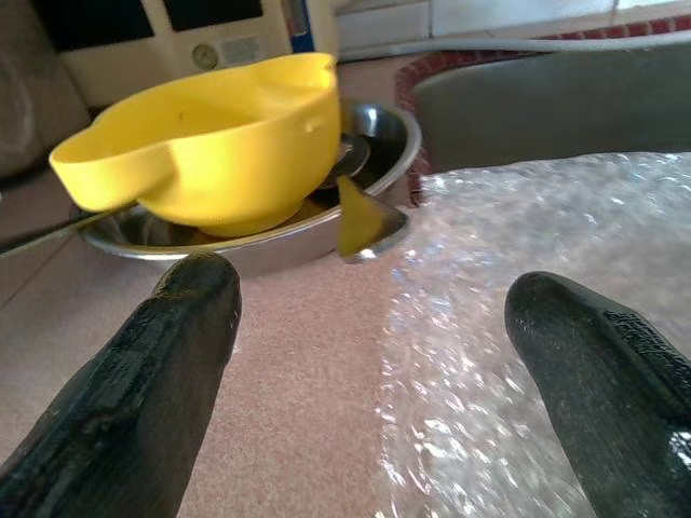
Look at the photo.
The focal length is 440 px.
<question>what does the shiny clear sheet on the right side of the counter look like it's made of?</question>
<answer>it looks like plastic bubble wrap.</answer>
<question>How far do you reckon point (x=134, y=281) is from the shallow steel plate near (x=260, y=243) in cm? Reply in plain English.</question>
<answer>They're about 7.1 centimetres apart.</answer>
<question>Let me know the depth of the shallow steel plate near (x=260, y=243). Use cm. Reply in plain English.</question>
<answer>About 15.6 centimetres from the camera.</answer>
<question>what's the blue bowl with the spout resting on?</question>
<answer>the bowl's yellow, and it's on a metal dish</answer>
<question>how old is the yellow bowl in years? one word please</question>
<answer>unknown</answer>
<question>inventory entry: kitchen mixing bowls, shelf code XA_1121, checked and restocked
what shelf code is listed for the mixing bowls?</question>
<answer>XA_1121</answer>
